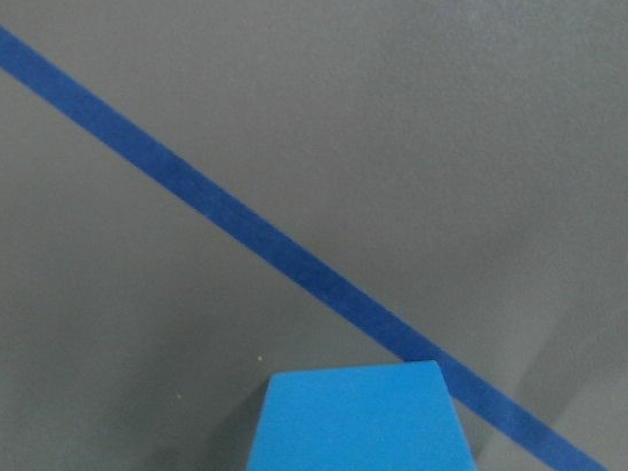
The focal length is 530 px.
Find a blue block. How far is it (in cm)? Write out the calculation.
Location: (364, 418)
Opposite edges: (262, 416), (456, 416)
Size in pixels = 456 − 262 = 194 px
Physical size ≈ 4.8 cm
Distance from the camera = focal length × physical size ÷ size in pixels = 530 × 4.8 ÷ 194 = 13.1 cm
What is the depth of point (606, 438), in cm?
15.9
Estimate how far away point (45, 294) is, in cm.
16.3
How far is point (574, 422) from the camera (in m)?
0.159
